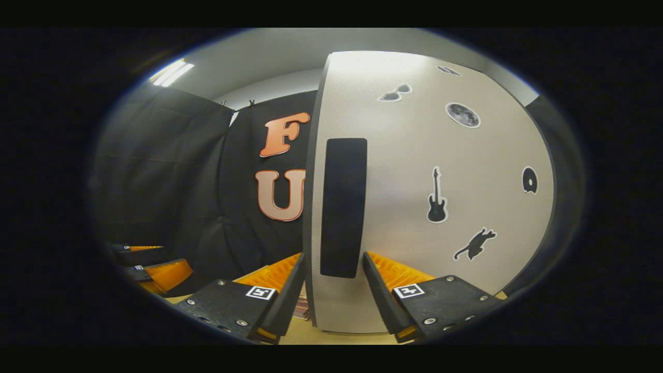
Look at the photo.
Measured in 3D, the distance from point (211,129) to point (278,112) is 486 mm.
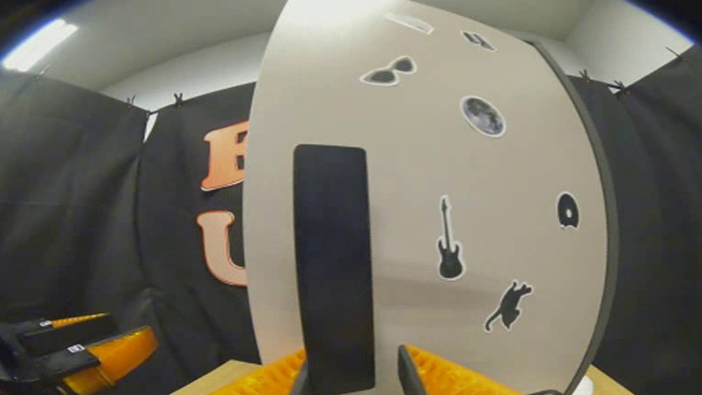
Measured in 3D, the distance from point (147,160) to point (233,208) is 499 mm.
